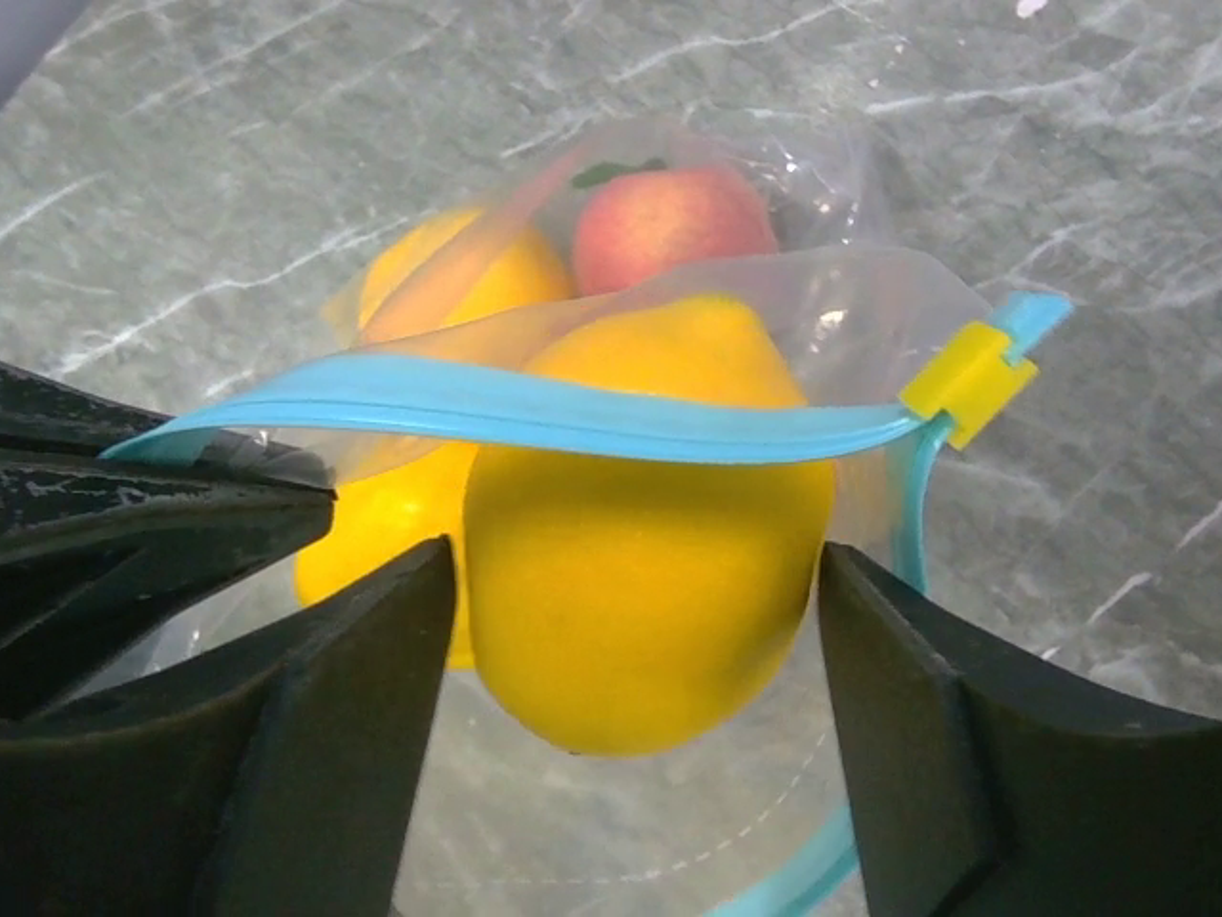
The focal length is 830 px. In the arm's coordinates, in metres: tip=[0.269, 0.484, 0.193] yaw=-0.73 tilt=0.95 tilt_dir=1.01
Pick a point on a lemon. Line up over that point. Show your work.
Lemon: pixel (636, 558)
Where the gripper would land: (639, 558)
Gap right in the picture ≈ 0.006 m
Gap up in the picture ≈ 0.002 m
Picture right, in the arm's axes = (cos(yaw), sin(yaw)) = (cos(-0.73), sin(-0.73)) = (0.745, -0.667)
Picture up, in the arm's axes = (-sin(yaw), cos(yaw)) = (0.667, 0.745)
Move = gap right × picture right + gap up × picture up = 0.006 × (0.745, -0.667) + 0.002 × (0.667, 0.745) = (0.006, -0.003) m
New position = tip + move = (0.269, 0.484) + (0.006, -0.003) = (0.275, 0.481) m
Length of the move = √(0.006² + (-0.003)²) = 0.007 m
Lined up before moving (within 0.02 m)? 0.007 < 0.02, so yes
